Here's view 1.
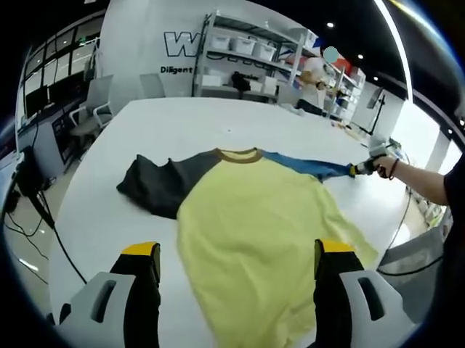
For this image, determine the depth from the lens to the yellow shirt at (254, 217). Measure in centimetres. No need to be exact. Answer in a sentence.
It's 25 cm away.
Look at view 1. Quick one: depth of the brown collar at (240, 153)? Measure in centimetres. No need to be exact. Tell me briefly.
Estimated at 41 cm.
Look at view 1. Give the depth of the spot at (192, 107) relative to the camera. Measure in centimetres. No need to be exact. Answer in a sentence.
It's about 71 cm away.
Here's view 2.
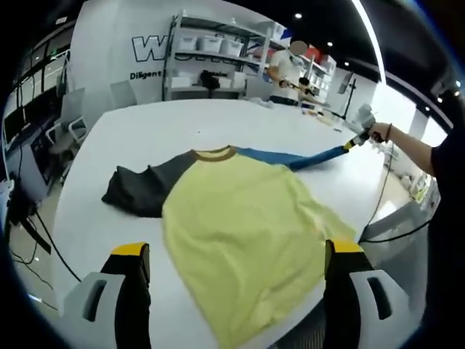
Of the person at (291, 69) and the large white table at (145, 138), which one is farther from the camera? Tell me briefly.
the person
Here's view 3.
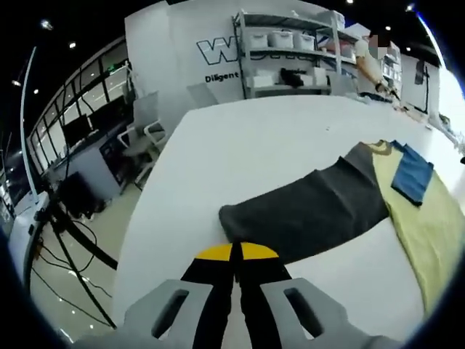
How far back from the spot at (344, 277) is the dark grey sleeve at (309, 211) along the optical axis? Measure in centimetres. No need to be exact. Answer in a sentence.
My estimate is 7 cm.
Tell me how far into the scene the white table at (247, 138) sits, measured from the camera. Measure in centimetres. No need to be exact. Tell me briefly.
Roughly 39 cm.
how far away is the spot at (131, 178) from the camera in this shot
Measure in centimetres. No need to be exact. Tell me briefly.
173 cm, roughly.
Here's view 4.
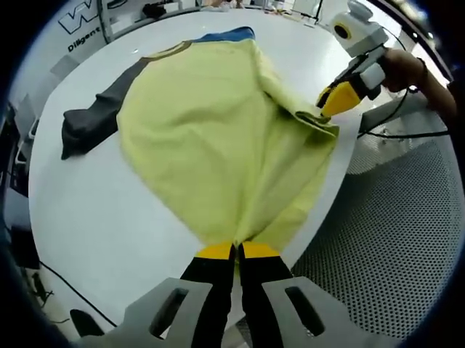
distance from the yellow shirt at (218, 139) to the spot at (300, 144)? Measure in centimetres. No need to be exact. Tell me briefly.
9 cm
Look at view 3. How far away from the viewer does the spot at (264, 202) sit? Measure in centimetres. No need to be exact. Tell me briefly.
Roughly 21 cm from the viewpoint.
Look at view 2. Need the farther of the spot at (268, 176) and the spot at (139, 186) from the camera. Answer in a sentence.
The spot at (268, 176) is further.
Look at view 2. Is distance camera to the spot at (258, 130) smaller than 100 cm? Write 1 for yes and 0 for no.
1
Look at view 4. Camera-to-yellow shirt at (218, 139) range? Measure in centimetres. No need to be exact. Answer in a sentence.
It's about 16 cm away.
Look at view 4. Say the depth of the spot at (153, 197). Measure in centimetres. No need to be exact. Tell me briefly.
About 13 cm.
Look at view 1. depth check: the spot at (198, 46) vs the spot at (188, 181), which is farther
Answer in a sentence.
I think the spot at (198, 46).
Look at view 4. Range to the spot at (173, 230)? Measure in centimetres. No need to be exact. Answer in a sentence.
That's 12 cm.
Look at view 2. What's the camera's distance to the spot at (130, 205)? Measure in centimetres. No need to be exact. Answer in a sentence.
The camera is 22 cm from the spot at (130, 205).
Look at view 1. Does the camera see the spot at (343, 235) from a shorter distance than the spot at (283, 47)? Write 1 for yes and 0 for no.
1
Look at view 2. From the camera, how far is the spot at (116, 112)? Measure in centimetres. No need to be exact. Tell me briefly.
Looks like 66 cm.
